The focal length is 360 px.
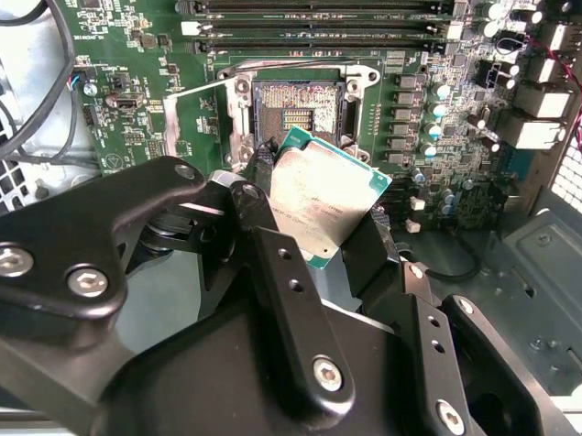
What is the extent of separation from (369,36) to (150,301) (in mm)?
212

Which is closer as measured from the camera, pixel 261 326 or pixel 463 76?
pixel 261 326

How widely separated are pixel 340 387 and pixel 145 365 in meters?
0.033

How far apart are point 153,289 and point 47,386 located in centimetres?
19.1

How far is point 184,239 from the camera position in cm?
11.2

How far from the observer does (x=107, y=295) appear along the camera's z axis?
63mm

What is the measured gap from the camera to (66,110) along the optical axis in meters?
0.254

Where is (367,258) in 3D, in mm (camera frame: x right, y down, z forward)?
(28, 15, 132)

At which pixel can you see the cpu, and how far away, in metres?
[324,205], 0.143 metres

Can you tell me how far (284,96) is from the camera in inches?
9.23

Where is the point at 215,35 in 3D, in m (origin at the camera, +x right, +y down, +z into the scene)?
(-0.044, -0.108, 0.212)

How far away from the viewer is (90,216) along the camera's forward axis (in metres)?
0.077

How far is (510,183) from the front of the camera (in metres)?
0.261

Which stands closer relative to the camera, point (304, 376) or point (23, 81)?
point (304, 376)

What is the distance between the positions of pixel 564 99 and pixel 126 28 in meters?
0.263

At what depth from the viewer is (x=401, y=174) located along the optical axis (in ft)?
0.877

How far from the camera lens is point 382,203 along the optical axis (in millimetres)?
280

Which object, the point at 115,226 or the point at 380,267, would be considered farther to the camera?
the point at 380,267
